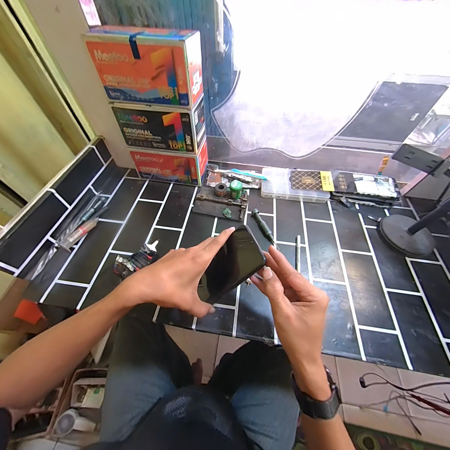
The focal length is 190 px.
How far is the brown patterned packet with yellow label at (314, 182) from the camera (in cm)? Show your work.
Edge pixels: (289, 179), (333, 182)
Actual size across the view: about 11.7 cm
Size in pixels = sqrt((333 - 289)^2 + (182 - 179)^2) = 44 px
Distance from the camera = focal length * actual size / size in pixels = 190 * 11.7 / 44 = 50.5 cm
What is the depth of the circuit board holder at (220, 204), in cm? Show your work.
Edge pixels: (195, 197), (247, 206)
Actual size across the view: about 13.2 cm
Size in pixels = sqrt((247 - 195)^2 + (206 - 197)^2) = 53 px
Distance from the camera = focal length * actual size / size in pixels = 190 * 13.2 / 53 = 47.3 cm
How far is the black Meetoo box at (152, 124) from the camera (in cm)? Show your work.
Edge pixels: (116, 121), (205, 114)
Actual size across the view: about 20.1 cm
Size in pixels = sqrt((205 - 116)^2 + (121 - 114)^2) = 89 px
Distance from the camera = focal length * actual size / size in pixels = 190 * 20.1 / 89 = 42.9 cm
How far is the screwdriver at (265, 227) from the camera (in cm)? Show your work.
Edge pixels: (253, 210), (276, 248)
Actual size across the view: about 10.4 cm
Size in pixels = sqrt((276 - 253)^2 + (248 - 210)^2) = 44 px
Distance from the camera = focal length * actual size / size in pixels = 190 * 10.4 / 44 = 44.9 cm
